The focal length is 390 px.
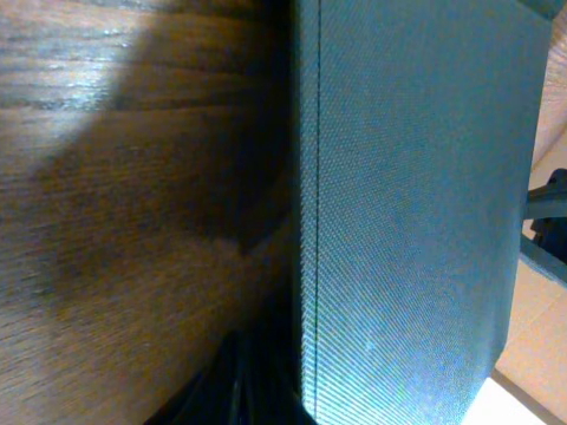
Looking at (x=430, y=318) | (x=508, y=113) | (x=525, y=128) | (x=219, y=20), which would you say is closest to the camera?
(x=219, y=20)

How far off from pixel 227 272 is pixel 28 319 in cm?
5.5

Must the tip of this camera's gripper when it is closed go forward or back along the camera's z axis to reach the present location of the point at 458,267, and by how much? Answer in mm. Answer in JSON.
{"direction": "forward", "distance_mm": 49}

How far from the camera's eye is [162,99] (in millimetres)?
62

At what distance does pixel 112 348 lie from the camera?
93 millimetres

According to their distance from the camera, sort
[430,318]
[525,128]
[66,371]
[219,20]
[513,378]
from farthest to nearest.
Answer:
[513,378]
[525,128]
[430,318]
[66,371]
[219,20]

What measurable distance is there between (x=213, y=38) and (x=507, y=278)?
0.216 metres

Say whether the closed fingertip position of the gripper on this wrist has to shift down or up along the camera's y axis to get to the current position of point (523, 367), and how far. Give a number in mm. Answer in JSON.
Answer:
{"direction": "down", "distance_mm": 282}

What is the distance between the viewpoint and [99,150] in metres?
0.059

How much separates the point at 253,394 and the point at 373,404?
0.179ft

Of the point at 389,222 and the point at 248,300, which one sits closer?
the point at 389,222

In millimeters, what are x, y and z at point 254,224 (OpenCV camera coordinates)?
(-8, 4, 109)

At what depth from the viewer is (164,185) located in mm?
74

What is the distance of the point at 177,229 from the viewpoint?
3.33 inches

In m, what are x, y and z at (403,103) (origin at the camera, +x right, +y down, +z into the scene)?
(0.026, -0.024, 0.088)

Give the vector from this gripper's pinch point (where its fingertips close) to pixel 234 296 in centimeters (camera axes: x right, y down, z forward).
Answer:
(-0.6, -0.6, 3.1)

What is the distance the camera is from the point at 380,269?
0.093 m

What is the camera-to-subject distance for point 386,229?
0.091m

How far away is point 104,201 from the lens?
65mm

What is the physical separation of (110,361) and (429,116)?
103 mm

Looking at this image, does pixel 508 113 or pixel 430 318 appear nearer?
pixel 430 318

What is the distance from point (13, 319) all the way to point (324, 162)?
0.063 m

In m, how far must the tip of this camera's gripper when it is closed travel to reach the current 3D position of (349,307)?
0.030

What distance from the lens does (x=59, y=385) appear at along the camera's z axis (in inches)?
3.40

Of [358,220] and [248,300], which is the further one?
[248,300]

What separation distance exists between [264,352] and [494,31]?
0.422 feet

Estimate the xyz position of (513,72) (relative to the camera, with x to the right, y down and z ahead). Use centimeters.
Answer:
(9.1, -5.5, 16.0)
